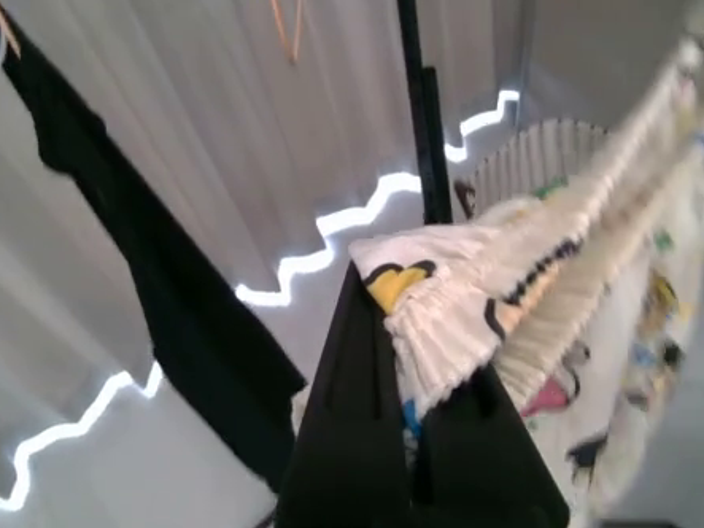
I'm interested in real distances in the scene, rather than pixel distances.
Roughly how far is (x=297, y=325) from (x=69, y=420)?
63.7cm

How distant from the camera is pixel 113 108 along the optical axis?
1015mm

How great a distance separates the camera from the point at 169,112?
3.519 ft

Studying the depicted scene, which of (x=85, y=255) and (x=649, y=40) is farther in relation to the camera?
(x=649, y=40)

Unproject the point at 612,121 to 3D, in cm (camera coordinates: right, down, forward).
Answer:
(75.1, -41.1, 151.0)

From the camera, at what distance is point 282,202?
1.357 m

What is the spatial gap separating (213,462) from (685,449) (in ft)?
3.133

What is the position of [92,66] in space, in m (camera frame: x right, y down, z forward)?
(-0.481, -0.368, 0.954)

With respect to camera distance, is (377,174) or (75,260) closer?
(75,260)

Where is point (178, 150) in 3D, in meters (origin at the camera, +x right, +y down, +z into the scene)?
(-0.377, -0.247, 1.123)

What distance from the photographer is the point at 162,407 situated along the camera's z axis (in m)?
1.282

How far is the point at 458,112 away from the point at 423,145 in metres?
1.037

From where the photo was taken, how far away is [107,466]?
119.5 cm

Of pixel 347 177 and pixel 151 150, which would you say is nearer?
pixel 151 150

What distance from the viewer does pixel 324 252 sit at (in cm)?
153.3

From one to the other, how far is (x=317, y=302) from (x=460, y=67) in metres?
0.820

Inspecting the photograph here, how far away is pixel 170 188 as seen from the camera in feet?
3.774

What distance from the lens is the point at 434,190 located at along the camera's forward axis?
77.5cm

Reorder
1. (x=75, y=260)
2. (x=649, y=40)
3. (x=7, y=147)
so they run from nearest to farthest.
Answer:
(x=7, y=147) → (x=75, y=260) → (x=649, y=40)

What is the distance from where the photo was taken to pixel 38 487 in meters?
1.195

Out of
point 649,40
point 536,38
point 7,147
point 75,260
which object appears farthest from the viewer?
point 536,38

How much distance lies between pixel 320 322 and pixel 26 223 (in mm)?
703

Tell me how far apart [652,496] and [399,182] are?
1049 millimetres
